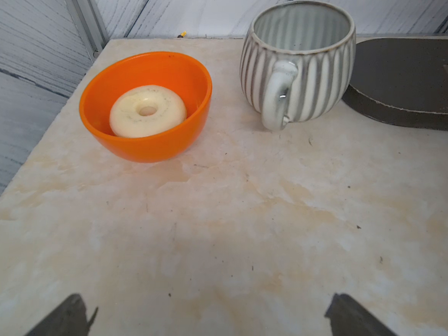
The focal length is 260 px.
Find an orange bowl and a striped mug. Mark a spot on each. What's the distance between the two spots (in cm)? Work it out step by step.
Orange bowl: at (150, 149), depth: about 19.8 cm
Striped mug: at (298, 60), depth: about 19.2 cm
Difference across the image: about 12.8 cm
Depth difference = 19.8 - 19.2 = 0.6 cm
Straight-line distance = sqrt(difference across the image^2 + depth difference^2) = sqrt(12.8^2 + 0.6^2) = 12.8 cm
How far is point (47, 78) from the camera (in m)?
0.337
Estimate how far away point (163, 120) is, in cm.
21.5
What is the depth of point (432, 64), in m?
0.263
